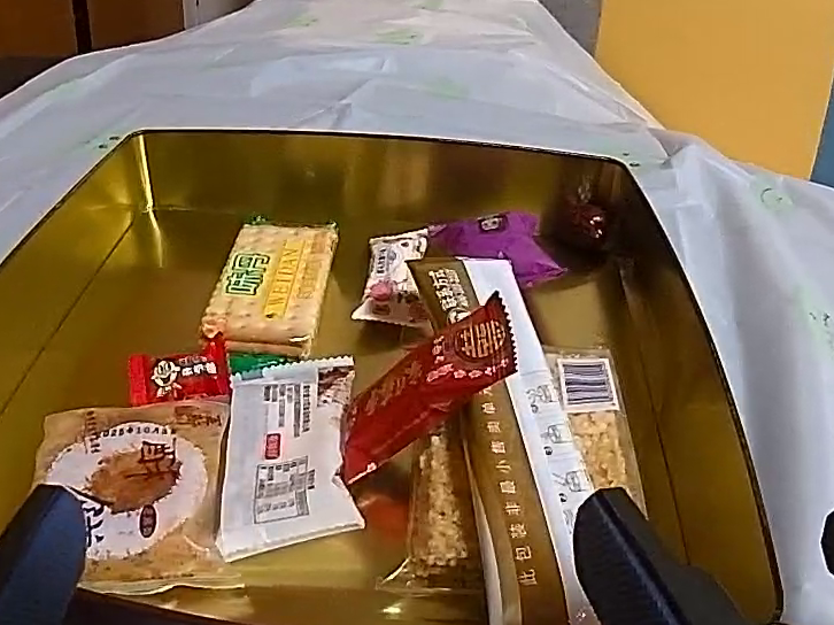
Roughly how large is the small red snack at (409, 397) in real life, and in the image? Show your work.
Real size: about 6.8 cm
Opposite edges: (344, 444), (508, 328)
Apparent size = sqrt((508 - 344)^2 + (444 - 328)^2) = 201 px
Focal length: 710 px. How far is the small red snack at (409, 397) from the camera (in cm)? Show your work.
Distance = focal length * real size / apparent size = 710 * 6.8 / 201 = 24.0 cm
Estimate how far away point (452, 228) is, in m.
0.338
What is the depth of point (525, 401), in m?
0.224
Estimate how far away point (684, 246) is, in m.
0.371
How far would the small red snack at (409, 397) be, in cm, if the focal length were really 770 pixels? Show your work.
Distance = focal length * real size / apparent size = 770 * 6.8 / 201 = 26.0 cm
